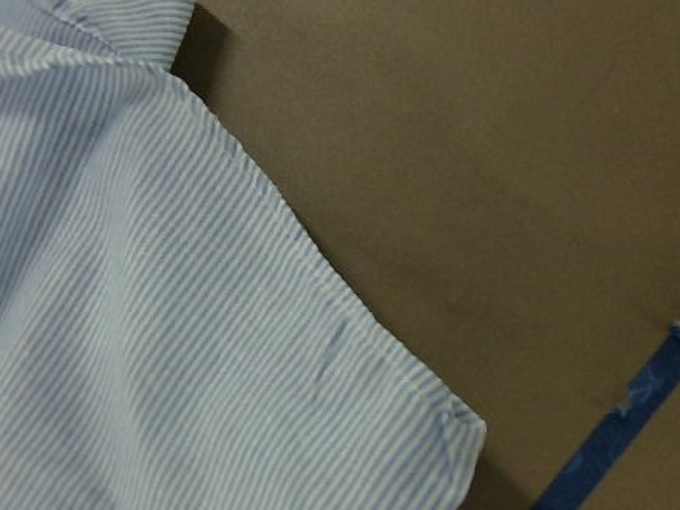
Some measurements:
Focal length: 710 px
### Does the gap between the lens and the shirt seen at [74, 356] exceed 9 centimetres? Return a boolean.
true

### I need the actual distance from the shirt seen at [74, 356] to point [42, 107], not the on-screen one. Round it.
around 8 centimetres

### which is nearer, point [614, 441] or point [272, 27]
point [614, 441]

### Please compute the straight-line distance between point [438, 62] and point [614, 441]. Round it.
around 13 centimetres

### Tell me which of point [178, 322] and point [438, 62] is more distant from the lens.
point [438, 62]

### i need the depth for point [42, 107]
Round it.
around 22 centimetres

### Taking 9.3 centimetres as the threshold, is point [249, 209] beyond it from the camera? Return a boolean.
true

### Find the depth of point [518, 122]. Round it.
around 22 centimetres

